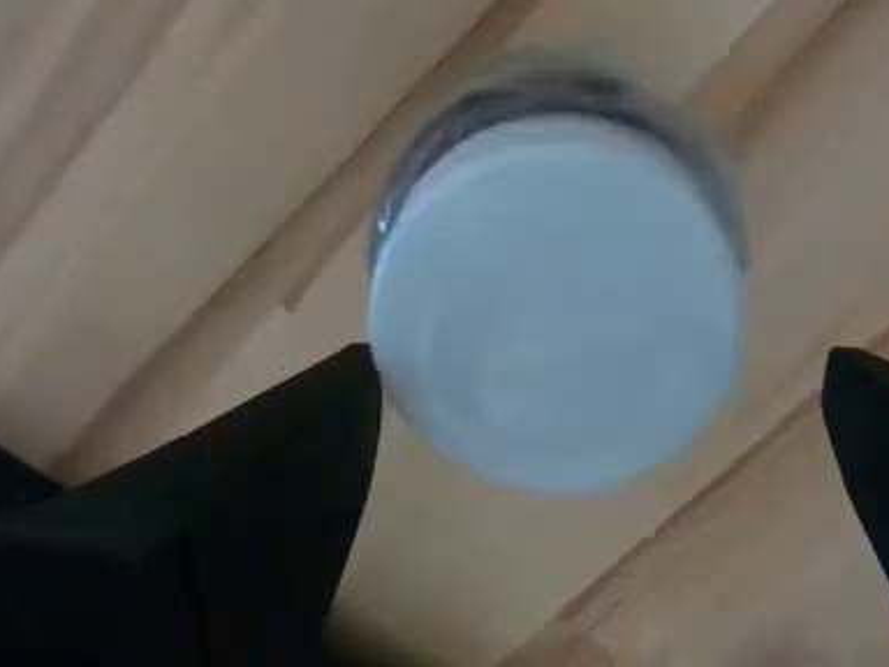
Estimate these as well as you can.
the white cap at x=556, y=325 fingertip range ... 2.0 centimeters
